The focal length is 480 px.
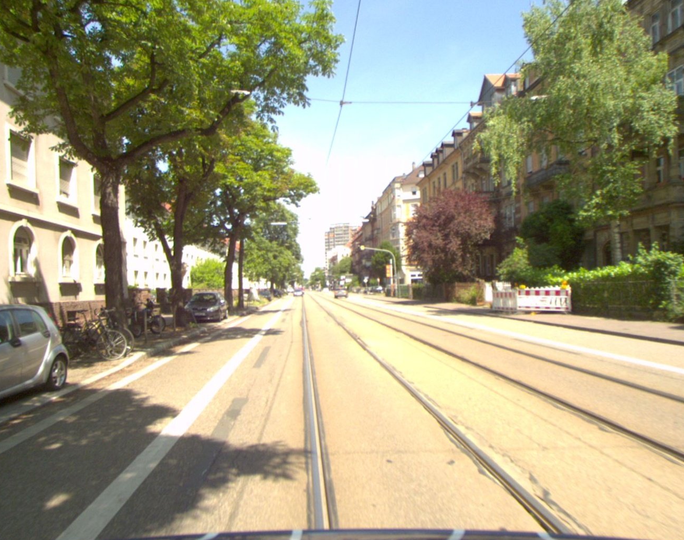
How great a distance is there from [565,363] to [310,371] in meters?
5.28

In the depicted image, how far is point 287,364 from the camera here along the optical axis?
10.2m

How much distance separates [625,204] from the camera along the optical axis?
23.9 meters

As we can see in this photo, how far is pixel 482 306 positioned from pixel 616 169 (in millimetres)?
10073

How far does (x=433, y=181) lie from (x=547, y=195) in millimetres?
29815

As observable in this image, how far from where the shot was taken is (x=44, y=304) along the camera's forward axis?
15.5m

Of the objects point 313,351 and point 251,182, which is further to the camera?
point 251,182

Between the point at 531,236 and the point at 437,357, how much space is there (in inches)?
935

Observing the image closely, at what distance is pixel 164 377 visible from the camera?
9.21 metres

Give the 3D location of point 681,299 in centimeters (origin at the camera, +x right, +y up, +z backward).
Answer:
(1039, -96, -1587)

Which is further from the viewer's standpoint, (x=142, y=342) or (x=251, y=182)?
(x=251, y=182)

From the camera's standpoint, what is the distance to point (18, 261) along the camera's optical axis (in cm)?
1442

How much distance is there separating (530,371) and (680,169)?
16.2 metres

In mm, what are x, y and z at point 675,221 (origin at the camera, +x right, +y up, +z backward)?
(13341, 1883, -20892)

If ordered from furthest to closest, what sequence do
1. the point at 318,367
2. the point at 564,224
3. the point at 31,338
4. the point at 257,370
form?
the point at 564,224 → the point at 318,367 → the point at 257,370 → the point at 31,338

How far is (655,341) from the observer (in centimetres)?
1329

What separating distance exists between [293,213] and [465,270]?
43.8m

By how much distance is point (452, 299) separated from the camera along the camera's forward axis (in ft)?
124

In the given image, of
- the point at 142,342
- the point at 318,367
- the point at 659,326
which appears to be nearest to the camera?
the point at 318,367

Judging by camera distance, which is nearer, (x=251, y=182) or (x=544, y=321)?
(x=544, y=321)

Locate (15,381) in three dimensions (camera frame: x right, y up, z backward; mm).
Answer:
(-4592, -1562, -6209)

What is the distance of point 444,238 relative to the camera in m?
37.1

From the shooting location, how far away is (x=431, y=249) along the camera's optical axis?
37116 mm
